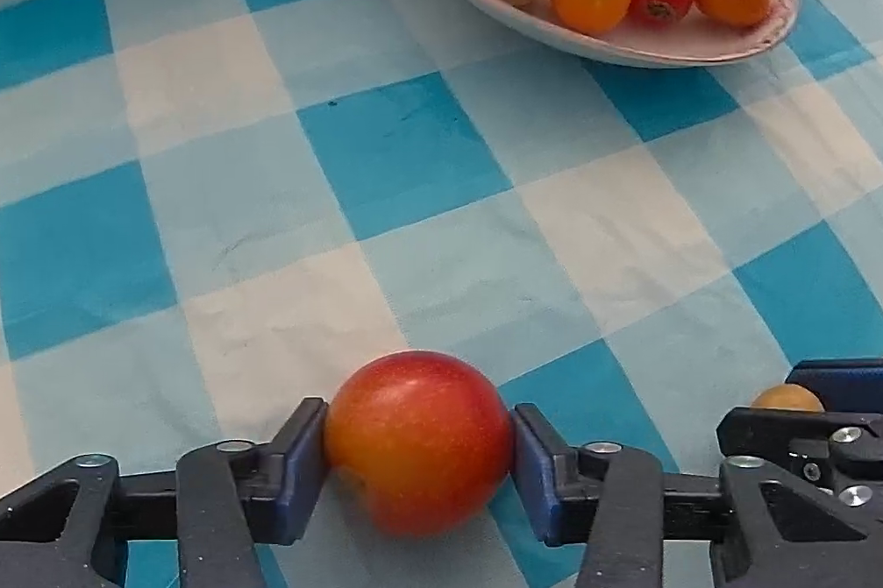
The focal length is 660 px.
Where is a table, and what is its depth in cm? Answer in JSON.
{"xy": [95, 237], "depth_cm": 18.3}
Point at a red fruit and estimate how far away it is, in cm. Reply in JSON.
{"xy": [419, 442], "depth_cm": 12.5}
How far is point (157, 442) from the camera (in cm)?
15.8
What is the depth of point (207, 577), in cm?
6.7
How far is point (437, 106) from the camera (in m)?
0.22
